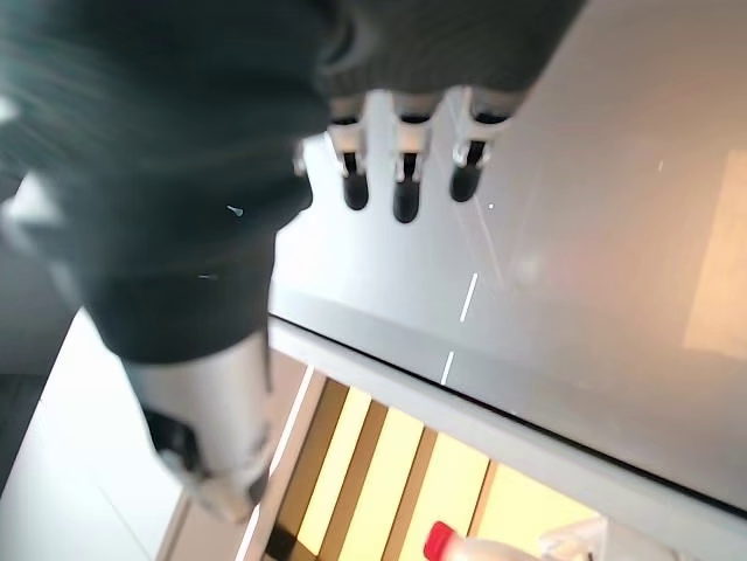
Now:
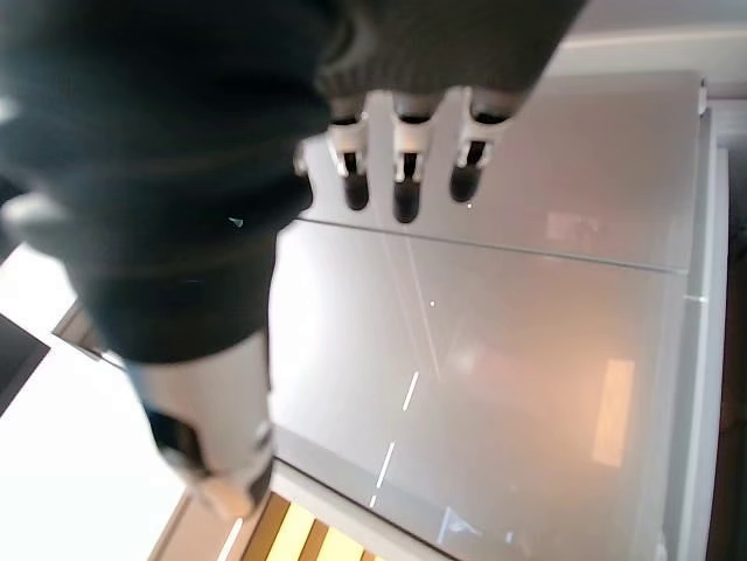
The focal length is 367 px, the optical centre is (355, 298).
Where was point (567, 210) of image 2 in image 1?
out of view
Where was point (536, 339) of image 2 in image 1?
[630, 77]
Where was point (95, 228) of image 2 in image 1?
on the gripper
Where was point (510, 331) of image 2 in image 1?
[584, 78]
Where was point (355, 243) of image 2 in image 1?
hidden
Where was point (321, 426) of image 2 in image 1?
[315, 275]
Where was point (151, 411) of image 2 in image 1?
on the gripper
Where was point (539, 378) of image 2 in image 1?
[639, 132]
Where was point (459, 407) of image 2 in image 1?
[503, 208]
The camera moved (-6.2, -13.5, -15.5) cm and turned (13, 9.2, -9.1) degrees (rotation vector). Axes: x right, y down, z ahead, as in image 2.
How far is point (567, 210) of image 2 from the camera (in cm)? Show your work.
In image 1: out of view, so can't triangulate
Depth by eye ~ 65.2 cm
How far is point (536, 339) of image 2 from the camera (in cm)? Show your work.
In image 1: (630, 77)
Lens distortion: small
With the camera's turn undone = (630, 77) rotated by (-13, -9.2, 9.1) degrees = (549, 226)
Disparity in y = 226 - 339 = -113 px
Pixels from centre = 226 - 298 = -72 px
Depth = (focal length * move down - pixels from centre * move ahead) / disparity = (367 * (-13.5) - (-72) * (-15.5)) / (-113) = (-4954.5 - 1116) / (-113) = -6070.5 / (-113) = 53.7 cm
